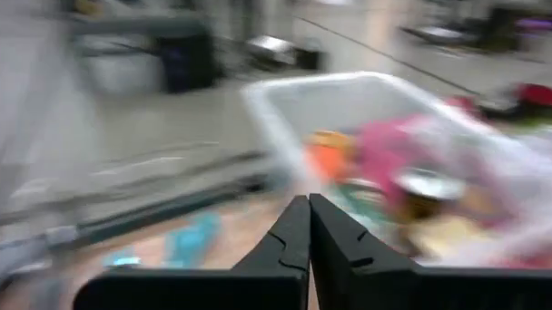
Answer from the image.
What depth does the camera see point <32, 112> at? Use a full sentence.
From the lens, point <32, 112> is about 2.22 m away.
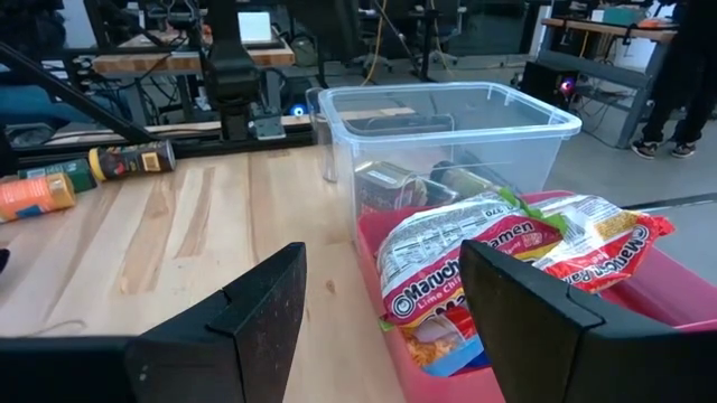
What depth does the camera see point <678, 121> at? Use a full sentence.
From the lens, point <678, 121> is about 2.89 m away.
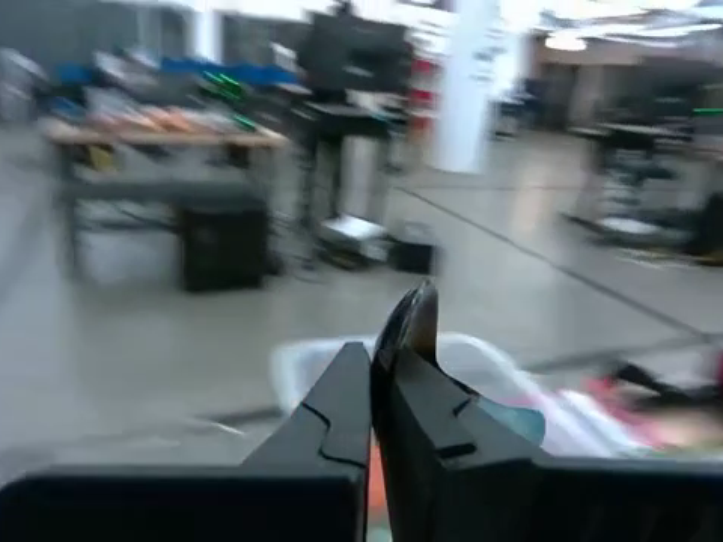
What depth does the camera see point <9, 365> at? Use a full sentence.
From the lens, point <9, 365> is about 1.84 m away.
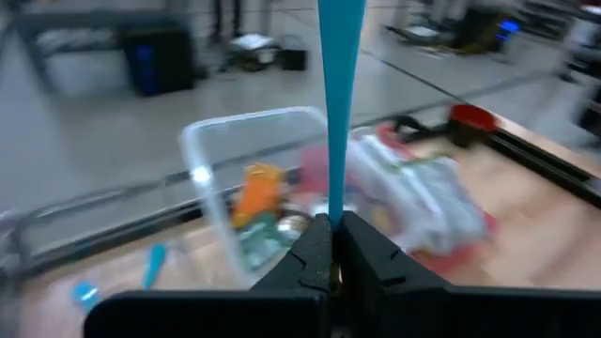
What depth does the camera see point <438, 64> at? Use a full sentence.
From the lens, point <438, 64> is about 3.70 m away.
